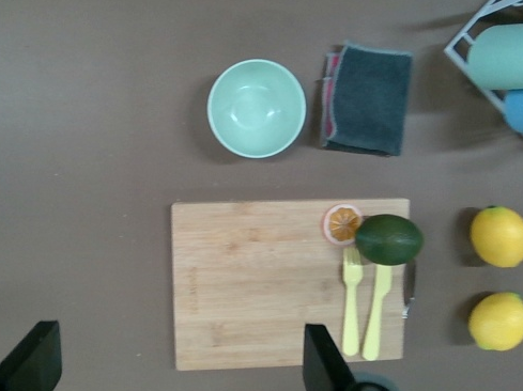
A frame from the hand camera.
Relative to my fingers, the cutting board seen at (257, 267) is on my right.
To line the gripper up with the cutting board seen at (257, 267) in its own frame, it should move 7 cm right and 10 cm down.
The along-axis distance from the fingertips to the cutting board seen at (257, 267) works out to 40 cm.
